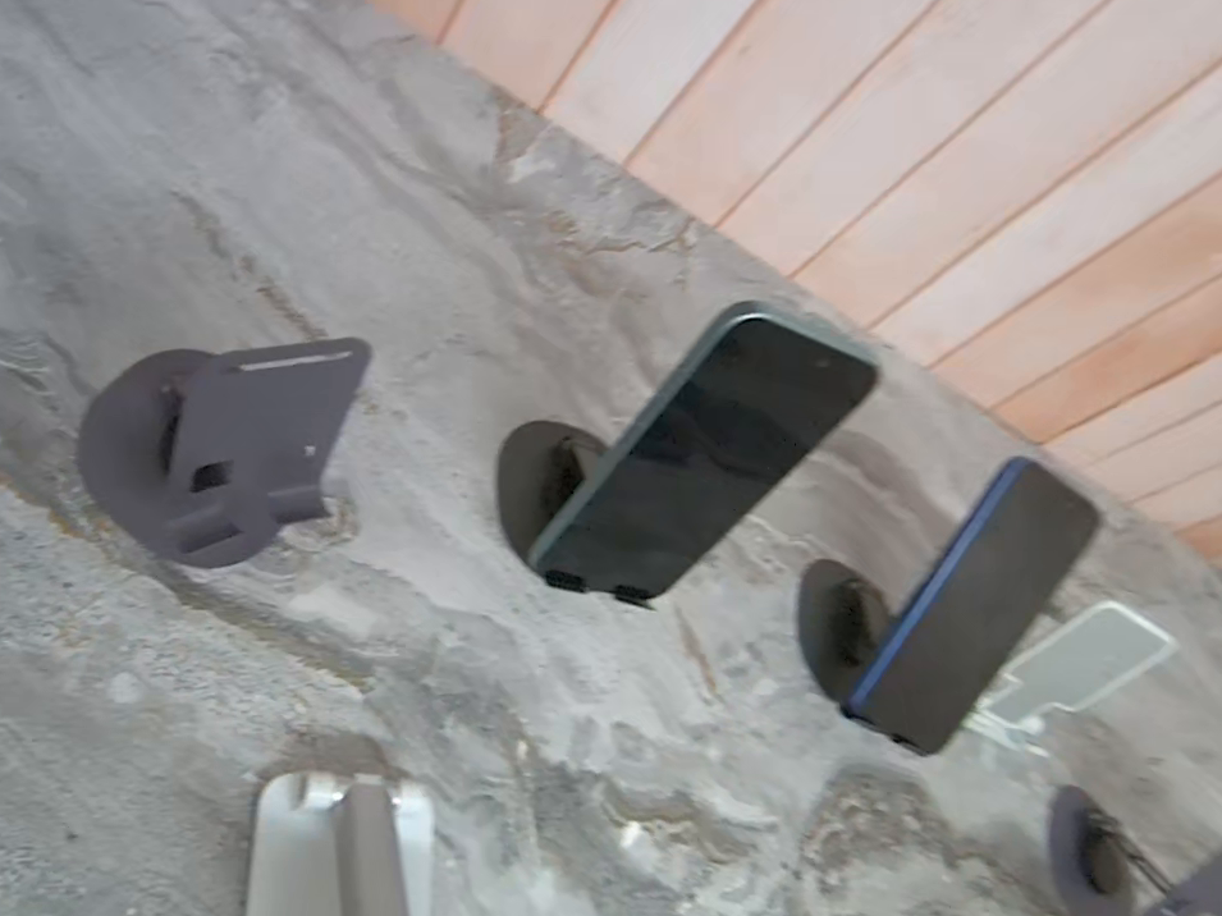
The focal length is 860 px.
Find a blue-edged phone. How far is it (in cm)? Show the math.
Location: (979, 603)
Edges: (884, 733), (1063, 480)
Size in pixels = √((1063 − 884)² + (733 − 480)²) = 310 px
Real size ≈ 14.7 cm
Depth = focal length × real size / size in pixels = 860 × 14.7 / 310 = 40.8 cm
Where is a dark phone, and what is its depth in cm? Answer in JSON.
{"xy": [701, 449], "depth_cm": 32.3}
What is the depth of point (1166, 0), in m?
0.444
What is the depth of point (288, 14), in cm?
45.1
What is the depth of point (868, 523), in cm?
54.1
